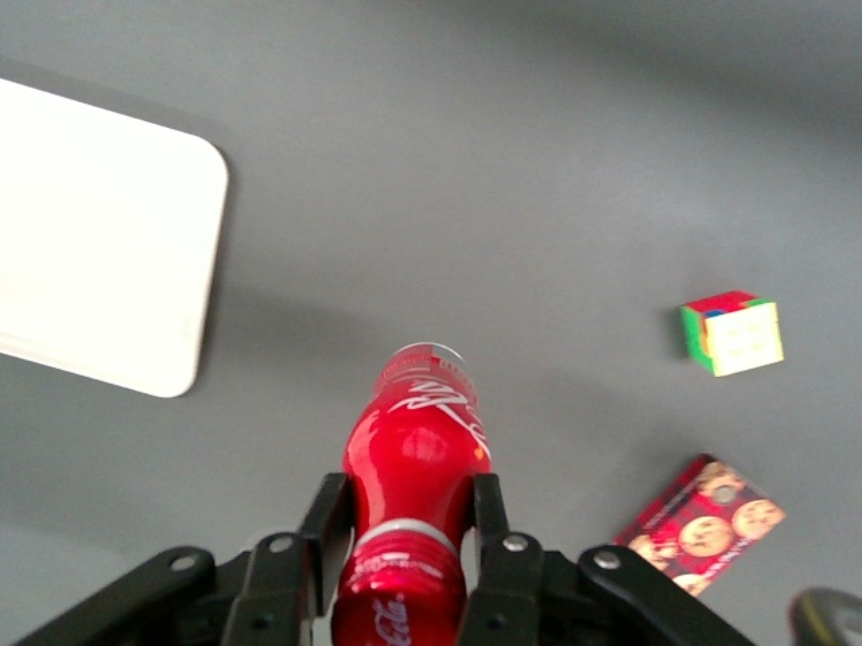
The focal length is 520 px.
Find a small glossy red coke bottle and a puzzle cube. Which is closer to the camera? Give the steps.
Small glossy red coke bottle: pixel (418, 447), depth ≈ 15.4 cm
Puzzle cube: pixel (732, 329), depth ≈ 45.2 cm
Compare the depths: 15.4 < 45.2
Closer: small glossy red coke bottle
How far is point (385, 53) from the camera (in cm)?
45.4
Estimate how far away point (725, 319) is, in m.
0.451
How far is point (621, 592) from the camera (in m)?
0.091
